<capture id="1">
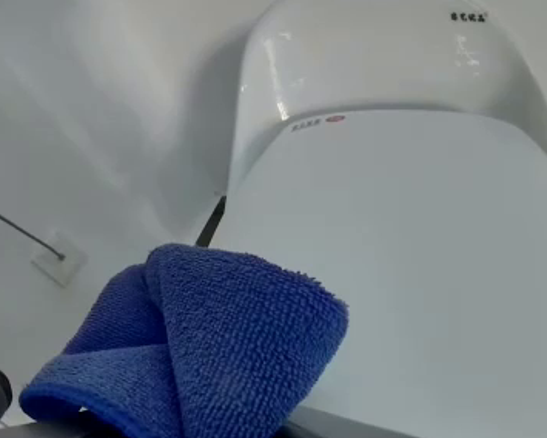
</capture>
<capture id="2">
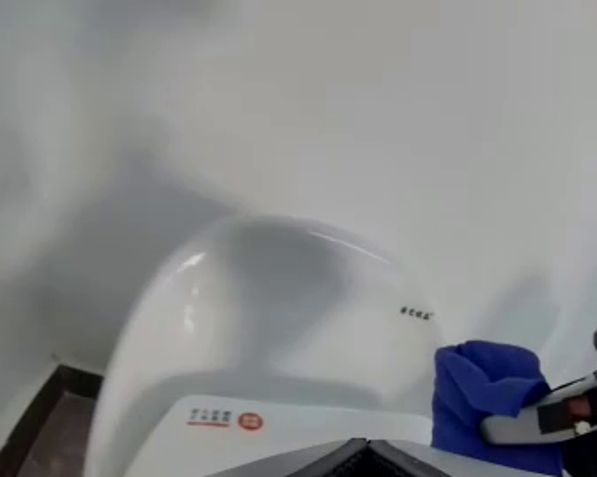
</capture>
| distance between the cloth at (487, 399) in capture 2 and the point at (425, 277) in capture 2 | 56.4 cm. |
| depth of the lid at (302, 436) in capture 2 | 20.2 cm. |
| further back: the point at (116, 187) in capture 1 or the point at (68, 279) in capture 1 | The point at (116, 187) in capture 1. |
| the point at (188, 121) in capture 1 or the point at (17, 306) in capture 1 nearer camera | The point at (17, 306) in capture 1. |
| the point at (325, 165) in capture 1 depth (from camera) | 24.2 cm. |
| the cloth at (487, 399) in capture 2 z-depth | 13.5 cm. |
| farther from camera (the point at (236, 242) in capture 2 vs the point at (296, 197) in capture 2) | The point at (296, 197) in capture 2. |
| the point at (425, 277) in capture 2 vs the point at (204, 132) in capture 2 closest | The point at (204, 132) in capture 2. |
